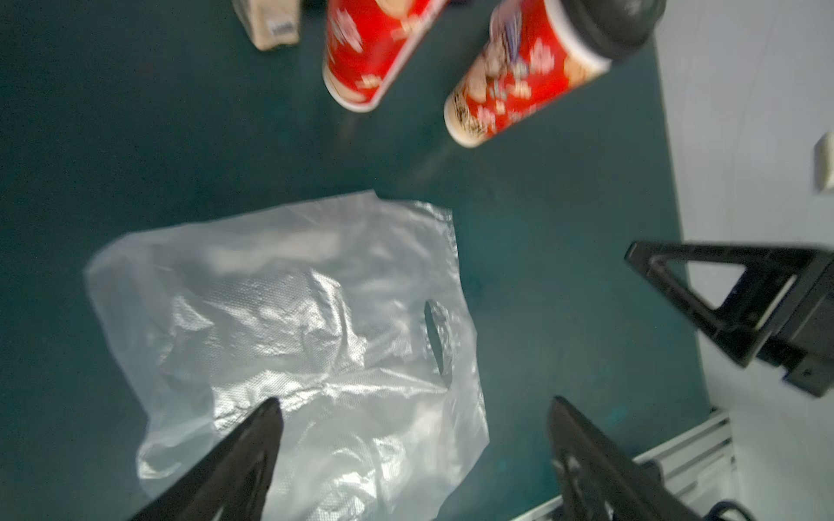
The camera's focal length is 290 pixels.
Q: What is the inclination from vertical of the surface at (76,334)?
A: 90 deg
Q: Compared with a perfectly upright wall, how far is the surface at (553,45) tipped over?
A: 9 deg
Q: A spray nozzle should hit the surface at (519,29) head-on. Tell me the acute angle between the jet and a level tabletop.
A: 6 deg
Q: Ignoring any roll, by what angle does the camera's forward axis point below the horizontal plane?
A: 66 deg
